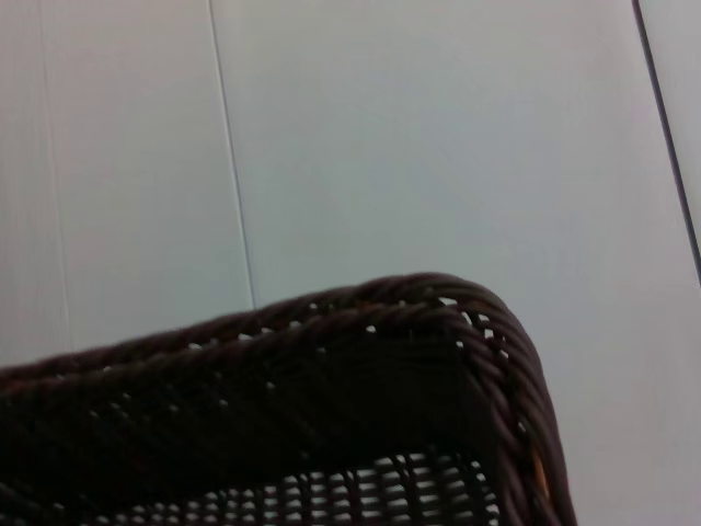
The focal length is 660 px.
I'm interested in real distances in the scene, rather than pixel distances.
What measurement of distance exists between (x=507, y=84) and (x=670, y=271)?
16.1 centimetres

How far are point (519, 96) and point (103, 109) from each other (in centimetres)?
44.8

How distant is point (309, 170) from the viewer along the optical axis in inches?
21.61

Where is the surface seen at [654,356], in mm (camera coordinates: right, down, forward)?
(177, 55, 399)

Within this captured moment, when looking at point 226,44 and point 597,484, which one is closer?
point 597,484

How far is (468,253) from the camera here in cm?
46.9

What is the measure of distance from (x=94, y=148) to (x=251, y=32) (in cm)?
22.5

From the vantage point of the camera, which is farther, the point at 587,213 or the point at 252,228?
the point at 252,228

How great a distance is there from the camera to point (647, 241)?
0.400 meters

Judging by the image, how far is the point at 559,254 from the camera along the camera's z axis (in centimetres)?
42.5

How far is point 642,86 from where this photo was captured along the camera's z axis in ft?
1.327

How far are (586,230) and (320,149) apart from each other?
22.9cm

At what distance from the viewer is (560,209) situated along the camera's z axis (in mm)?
425

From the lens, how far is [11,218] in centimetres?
77.3

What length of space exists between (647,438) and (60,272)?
58.8 centimetres

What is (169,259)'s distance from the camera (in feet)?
2.037

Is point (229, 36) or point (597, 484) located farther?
point (229, 36)

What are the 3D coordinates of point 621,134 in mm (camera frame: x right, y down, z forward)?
(160, -79, 405)

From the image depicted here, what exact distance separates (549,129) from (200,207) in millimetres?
317

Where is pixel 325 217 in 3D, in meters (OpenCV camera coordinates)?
(-0.026, -0.038, 0.535)

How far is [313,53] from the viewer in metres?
0.552
